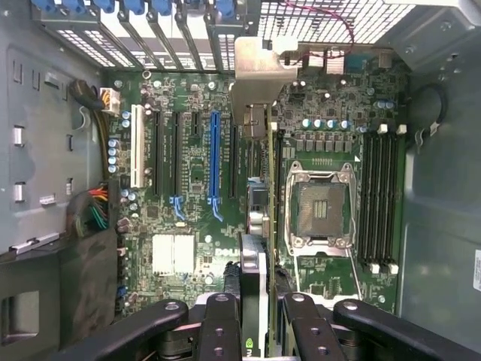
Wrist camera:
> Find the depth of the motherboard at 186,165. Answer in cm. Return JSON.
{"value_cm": 31.8}
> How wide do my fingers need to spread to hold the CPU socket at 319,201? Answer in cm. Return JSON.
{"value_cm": 7.5}
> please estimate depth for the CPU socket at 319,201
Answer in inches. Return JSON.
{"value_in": 12.6}
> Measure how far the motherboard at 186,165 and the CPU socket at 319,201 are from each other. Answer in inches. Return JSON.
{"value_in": 5.9}
